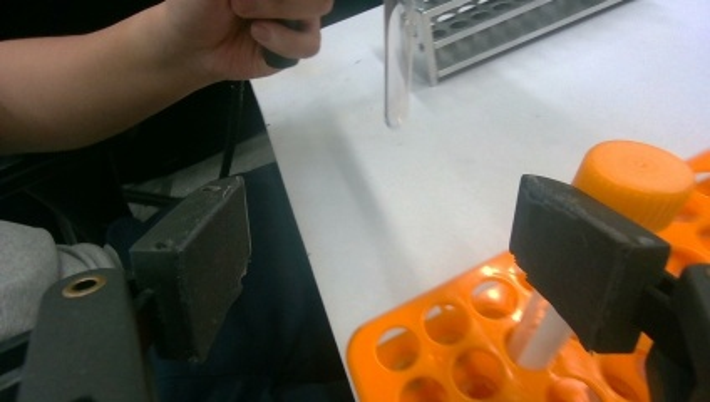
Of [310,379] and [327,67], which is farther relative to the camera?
[327,67]

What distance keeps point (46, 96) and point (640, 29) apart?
0.530m

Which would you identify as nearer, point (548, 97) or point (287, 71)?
point (548, 97)

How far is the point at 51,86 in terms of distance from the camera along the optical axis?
0.977 ft

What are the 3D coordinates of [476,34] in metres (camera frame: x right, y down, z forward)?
(0.118, -0.160, 0.349)

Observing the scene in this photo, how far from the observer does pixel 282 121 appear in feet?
1.304

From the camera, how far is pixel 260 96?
0.454m

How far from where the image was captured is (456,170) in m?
0.277

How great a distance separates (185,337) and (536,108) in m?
0.312

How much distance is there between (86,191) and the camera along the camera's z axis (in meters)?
0.449

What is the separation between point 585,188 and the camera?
8.0 cm

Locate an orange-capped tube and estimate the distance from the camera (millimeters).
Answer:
(640, 180), 79 millimeters

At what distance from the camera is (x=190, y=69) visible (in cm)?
26.7

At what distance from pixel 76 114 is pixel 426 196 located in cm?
30.4

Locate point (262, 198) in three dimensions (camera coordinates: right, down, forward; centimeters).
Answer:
(-9.5, -0.2, 37.7)

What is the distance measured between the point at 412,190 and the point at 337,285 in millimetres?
92

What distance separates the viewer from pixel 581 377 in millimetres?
125

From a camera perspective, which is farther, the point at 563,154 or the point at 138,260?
the point at 563,154
